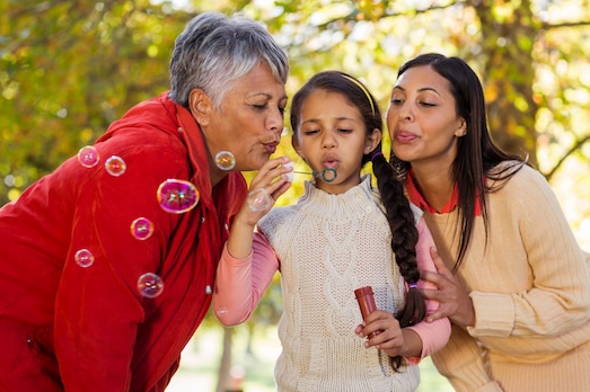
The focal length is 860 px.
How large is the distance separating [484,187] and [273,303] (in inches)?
315

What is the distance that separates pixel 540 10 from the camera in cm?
705

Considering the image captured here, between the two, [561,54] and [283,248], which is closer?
[283,248]

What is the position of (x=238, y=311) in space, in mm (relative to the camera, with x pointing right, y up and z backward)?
(-165, -338, -2531)

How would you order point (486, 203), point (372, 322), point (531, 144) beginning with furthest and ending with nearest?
point (531, 144) > point (486, 203) > point (372, 322)

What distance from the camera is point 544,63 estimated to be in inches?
272

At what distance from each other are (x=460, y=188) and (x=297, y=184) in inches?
169

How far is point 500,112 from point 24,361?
5040 millimetres

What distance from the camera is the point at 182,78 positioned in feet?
8.46

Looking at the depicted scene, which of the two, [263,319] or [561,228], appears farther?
[263,319]

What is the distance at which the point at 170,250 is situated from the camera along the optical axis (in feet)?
7.83

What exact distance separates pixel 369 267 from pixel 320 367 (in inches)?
13.0

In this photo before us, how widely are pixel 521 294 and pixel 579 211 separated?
6.10 metres

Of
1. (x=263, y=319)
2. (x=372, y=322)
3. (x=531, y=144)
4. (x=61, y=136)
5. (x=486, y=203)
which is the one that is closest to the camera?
(x=372, y=322)

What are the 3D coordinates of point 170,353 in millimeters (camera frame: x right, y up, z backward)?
(-349, -443, -2447)

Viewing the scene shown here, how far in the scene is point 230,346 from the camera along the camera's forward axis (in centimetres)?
1834

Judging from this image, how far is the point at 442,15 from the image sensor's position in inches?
290

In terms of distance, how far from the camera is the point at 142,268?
224cm

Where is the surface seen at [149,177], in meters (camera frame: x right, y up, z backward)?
(-0.38, 0.05, -2.24)

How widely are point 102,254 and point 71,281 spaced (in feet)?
0.34

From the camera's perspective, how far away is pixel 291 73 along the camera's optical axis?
24.0 ft

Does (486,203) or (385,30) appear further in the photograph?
(385,30)

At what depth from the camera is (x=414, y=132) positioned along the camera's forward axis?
109 inches
